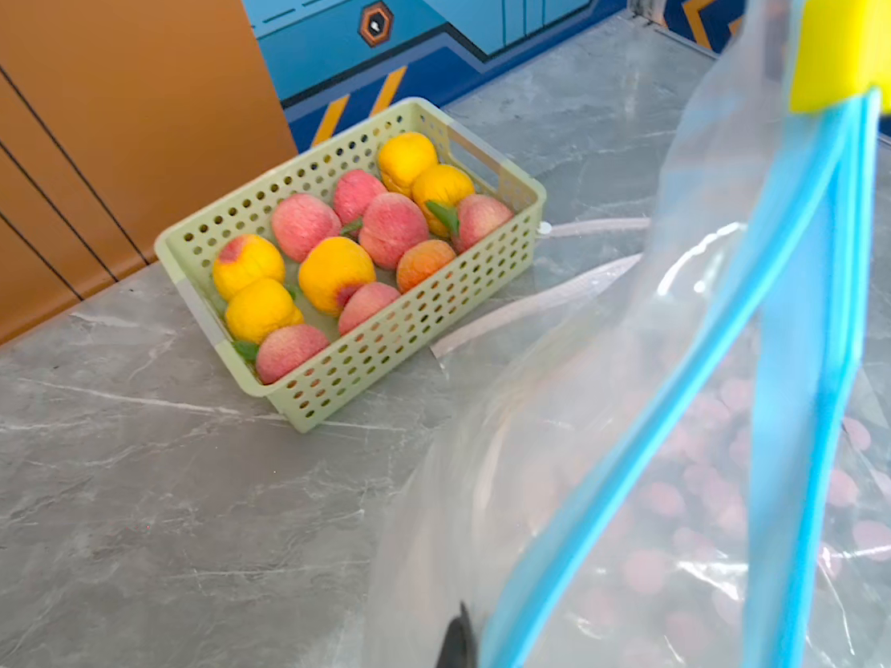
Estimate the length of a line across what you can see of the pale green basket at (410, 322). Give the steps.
Actual size ≈ 22.3 cm
Edges: (302, 154), (428, 343)
Size in the image = √((428 − 302)² + (343 − 154)²) = 227 px
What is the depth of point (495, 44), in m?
0.732
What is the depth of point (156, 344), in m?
0.516
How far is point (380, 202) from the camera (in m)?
0.504
